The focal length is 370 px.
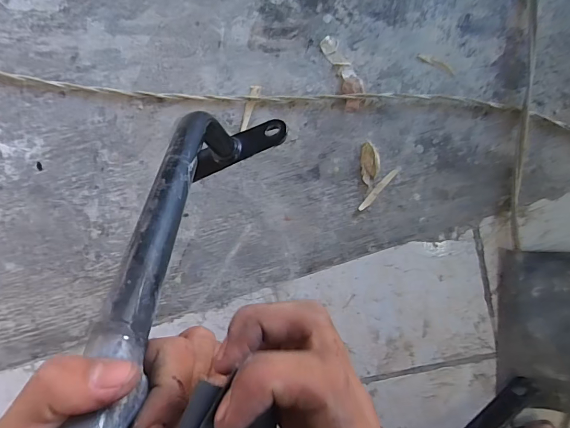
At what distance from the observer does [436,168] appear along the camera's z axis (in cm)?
52.3

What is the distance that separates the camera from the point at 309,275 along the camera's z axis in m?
0.530

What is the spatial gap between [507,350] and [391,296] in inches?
7.43

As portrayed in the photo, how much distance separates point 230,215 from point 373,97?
0.870 ft

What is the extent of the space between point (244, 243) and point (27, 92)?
1.206 ft

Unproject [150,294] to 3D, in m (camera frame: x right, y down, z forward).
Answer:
(-0.070, 0.042, 0.196)

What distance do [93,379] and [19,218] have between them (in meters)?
0.491

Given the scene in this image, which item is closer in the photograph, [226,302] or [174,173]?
[174,173]

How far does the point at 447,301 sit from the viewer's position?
0.539 m

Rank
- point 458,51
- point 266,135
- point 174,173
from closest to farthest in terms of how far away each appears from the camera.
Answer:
point 174,173
point 266,135
point 458,51

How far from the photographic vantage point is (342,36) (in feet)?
1.712

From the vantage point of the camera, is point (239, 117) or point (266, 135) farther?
point (239, 117)

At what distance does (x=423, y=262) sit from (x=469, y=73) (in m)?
0.277

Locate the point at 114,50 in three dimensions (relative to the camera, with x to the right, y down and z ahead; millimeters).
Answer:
(-240, -230, 530)

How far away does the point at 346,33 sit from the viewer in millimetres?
521

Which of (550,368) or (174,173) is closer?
(174,173)

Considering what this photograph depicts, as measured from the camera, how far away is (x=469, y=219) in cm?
52.0

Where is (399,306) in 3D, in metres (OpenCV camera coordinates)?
(0.169, 0.136, 0.539)

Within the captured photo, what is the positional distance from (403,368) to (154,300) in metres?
0.460

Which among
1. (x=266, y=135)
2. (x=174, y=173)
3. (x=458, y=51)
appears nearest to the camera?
(x=174, y=173)

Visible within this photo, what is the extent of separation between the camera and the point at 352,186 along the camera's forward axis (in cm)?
52.7

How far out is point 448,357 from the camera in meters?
0.541

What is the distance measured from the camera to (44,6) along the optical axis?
0.528 meters
